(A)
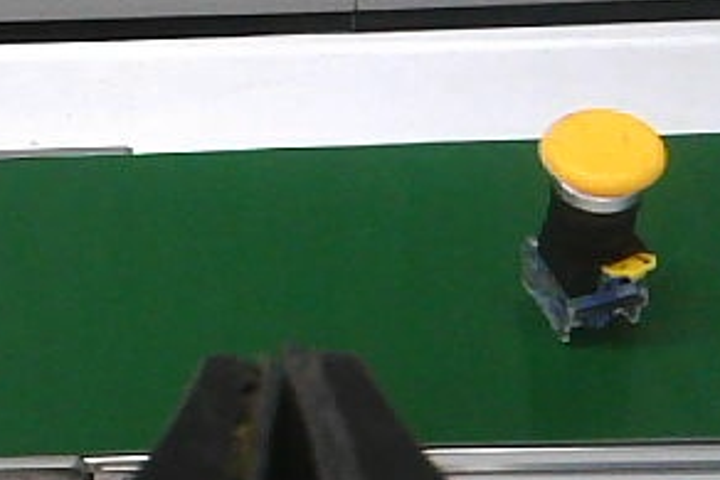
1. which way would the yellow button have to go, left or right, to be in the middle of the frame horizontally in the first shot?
left
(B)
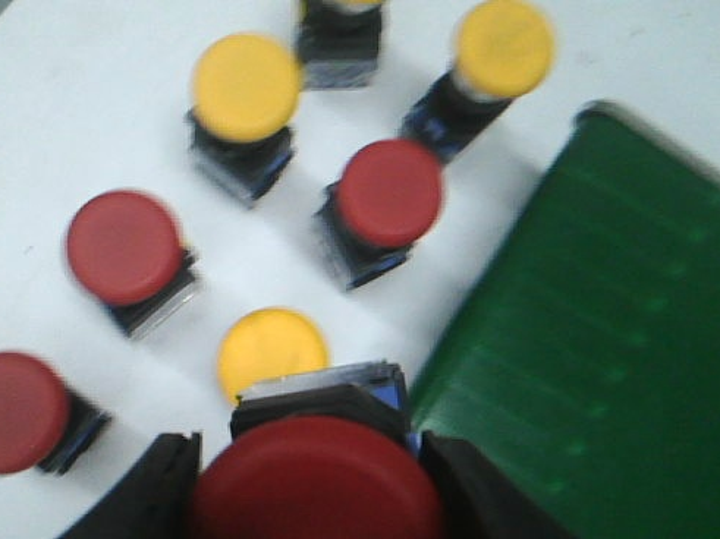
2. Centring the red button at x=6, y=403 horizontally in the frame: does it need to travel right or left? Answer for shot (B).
right
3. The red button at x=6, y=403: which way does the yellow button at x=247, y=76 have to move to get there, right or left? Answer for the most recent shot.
left
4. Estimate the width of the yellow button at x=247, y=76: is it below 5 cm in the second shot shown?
Yes
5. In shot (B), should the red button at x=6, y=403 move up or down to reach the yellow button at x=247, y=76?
up
